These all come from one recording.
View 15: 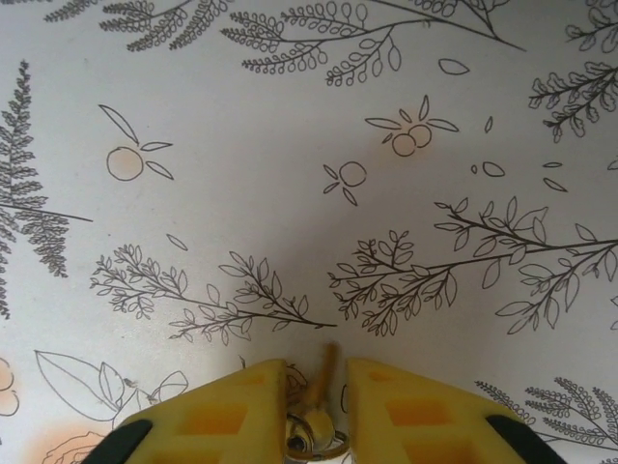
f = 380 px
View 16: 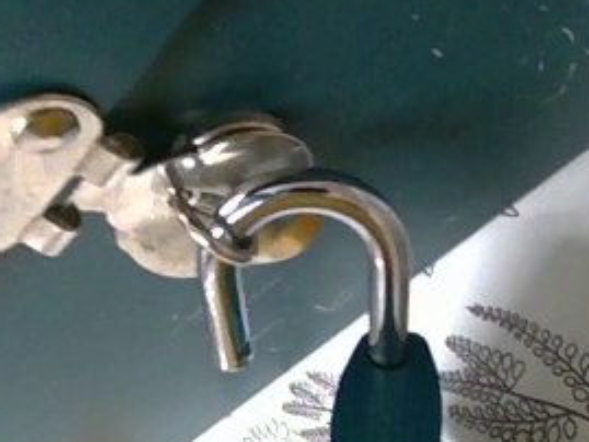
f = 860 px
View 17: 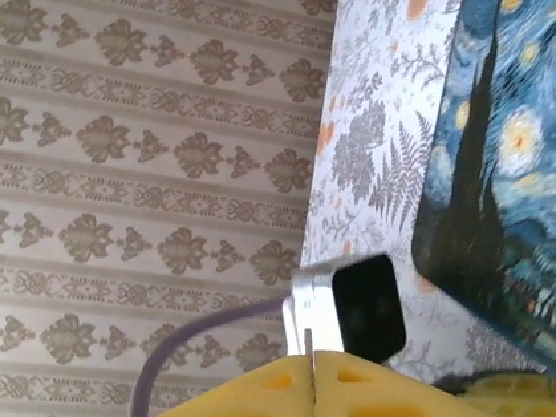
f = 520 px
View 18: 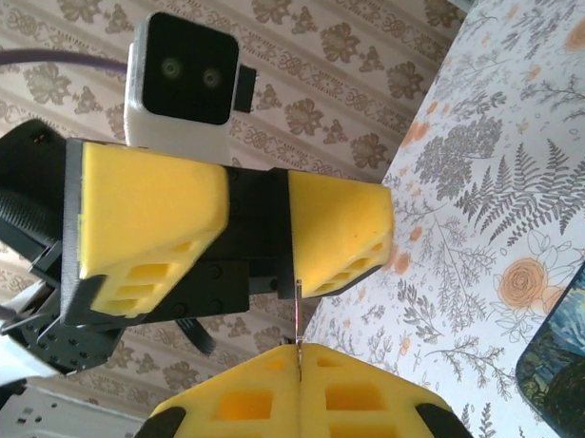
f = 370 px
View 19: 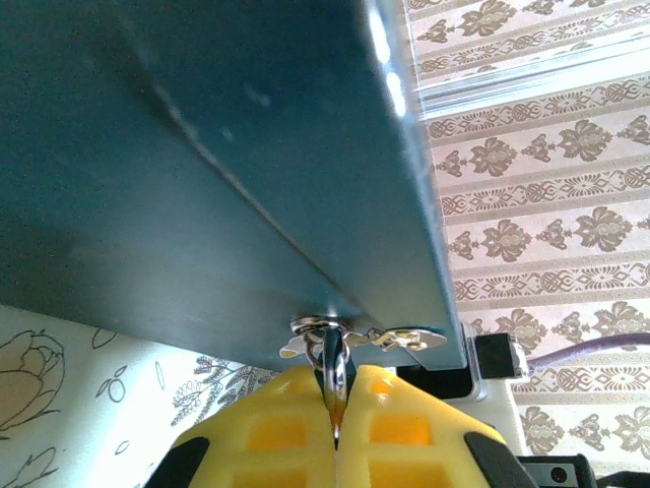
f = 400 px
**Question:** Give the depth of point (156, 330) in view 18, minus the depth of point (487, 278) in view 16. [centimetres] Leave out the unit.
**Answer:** 60.6

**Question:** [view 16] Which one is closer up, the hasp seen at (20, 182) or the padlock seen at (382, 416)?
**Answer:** hasp

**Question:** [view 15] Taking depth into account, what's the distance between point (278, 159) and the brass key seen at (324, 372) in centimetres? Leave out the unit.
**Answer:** 5.2

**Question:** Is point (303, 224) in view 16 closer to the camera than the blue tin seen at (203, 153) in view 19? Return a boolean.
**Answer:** False

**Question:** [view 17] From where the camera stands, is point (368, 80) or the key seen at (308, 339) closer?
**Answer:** key seen at (308, 339)

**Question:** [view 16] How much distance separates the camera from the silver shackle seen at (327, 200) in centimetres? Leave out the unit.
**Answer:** 7.8

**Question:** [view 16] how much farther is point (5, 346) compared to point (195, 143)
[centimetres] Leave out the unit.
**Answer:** 2.6

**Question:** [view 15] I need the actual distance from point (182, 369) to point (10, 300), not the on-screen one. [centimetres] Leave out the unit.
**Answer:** 4.6

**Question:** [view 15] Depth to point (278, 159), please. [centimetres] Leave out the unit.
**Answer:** 8.4

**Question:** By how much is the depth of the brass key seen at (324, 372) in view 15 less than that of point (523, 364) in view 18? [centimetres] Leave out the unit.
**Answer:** 7.8

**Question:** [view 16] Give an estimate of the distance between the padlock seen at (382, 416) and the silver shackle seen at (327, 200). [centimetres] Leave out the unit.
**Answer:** 2.6

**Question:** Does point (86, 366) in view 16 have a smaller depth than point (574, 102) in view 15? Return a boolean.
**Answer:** False

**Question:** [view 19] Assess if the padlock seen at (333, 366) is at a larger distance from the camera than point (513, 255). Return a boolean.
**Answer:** False

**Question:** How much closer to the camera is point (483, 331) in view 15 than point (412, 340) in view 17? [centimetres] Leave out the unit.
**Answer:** 28.2

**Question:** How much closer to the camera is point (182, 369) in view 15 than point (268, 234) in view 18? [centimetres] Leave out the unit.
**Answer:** 8.7

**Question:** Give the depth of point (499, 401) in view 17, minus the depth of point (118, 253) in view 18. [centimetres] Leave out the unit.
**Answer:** 9.1

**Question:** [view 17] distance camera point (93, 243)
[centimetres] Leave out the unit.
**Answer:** 75.0

